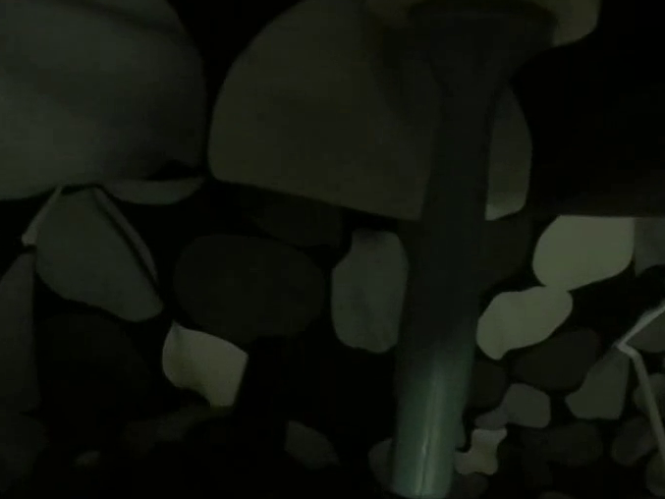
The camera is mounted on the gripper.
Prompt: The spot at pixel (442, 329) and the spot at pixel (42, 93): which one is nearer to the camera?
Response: The spot at pixel (442, 329).

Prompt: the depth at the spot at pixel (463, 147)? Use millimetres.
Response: 180 millimeters.

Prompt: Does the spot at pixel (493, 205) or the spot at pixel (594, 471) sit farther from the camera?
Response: The spot at pixel (594, 471).

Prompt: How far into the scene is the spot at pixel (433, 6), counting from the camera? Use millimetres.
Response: 183 millimeters.

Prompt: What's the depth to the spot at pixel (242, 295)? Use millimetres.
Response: 386 millimeters.

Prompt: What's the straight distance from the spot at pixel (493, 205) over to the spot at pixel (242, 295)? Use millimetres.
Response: 177 millimeters.

